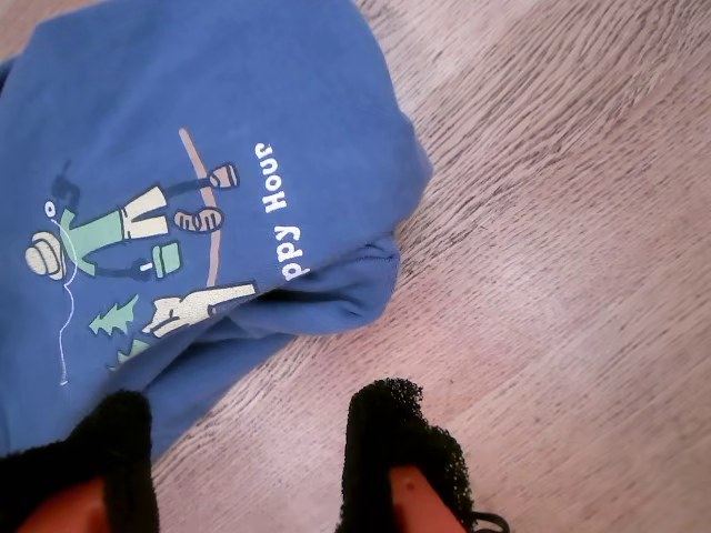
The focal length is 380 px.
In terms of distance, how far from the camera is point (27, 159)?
0.18 m

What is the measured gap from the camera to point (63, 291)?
0.17 meters

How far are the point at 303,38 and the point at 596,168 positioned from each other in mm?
156

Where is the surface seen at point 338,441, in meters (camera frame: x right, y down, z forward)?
(0.008, 0.100, 0.215)

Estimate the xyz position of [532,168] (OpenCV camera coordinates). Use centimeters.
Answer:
(10.7, -5.0, 19.5)

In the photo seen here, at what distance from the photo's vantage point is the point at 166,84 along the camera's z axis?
159 mm

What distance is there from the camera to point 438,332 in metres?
0.20

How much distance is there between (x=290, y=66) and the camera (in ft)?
0.50

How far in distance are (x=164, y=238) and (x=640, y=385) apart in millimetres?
244

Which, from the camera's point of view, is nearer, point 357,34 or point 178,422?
point 357,34

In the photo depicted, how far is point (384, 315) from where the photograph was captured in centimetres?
20.7

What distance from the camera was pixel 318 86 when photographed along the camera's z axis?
0.15 m

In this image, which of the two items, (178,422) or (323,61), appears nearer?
(323,61)

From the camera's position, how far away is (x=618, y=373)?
194 millimetres

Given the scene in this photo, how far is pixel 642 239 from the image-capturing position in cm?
19.0

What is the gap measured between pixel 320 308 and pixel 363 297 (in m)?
0.02

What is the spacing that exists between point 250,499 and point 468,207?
20.8cm

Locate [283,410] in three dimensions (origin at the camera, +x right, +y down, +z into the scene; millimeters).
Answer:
(-23, 84, 218)

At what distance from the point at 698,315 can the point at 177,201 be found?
0.26 m

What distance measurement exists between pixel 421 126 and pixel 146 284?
0.16 metres
